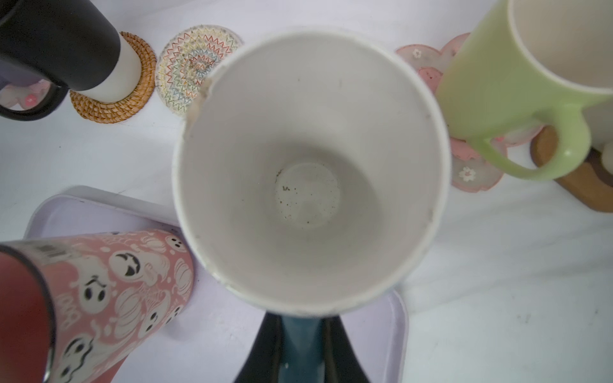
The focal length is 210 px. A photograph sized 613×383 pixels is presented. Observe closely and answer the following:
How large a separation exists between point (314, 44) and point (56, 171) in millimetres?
332

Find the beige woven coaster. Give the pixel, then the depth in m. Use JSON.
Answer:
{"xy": [195, 63], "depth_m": 0.243}

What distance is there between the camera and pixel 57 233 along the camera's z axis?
0.227 metres

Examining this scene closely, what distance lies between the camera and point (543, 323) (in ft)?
0.603

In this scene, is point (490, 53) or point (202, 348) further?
point (202, 348)

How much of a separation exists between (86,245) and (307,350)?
14.7 cm

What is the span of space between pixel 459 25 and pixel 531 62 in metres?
0.160

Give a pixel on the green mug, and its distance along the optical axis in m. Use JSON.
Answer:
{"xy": [497, 83], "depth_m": 0.131}

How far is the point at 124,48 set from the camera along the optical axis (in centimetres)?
22.2

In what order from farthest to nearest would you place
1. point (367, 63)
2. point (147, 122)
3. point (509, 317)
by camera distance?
point (147, 122) → point (509, 317) → point (367, 63)

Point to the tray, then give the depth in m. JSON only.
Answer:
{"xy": [395, 318], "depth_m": 0.189}

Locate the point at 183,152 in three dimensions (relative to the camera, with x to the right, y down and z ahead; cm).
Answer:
(-3.4, -0.8, 6.4)

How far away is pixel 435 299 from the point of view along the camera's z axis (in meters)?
0.193

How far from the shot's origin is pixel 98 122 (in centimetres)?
24.5

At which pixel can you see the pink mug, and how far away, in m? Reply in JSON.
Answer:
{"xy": [126, 291], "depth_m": 0.133}

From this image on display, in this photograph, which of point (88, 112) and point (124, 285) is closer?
point (124, 285)

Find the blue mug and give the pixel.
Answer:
(308, 166)

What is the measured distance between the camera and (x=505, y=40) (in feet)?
0.384

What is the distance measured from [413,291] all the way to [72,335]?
23.3 centimetres

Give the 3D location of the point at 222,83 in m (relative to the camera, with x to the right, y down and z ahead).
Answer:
(-0.024, -0.029, 0.067)

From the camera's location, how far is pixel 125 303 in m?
0.131

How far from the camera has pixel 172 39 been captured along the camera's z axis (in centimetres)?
25.1
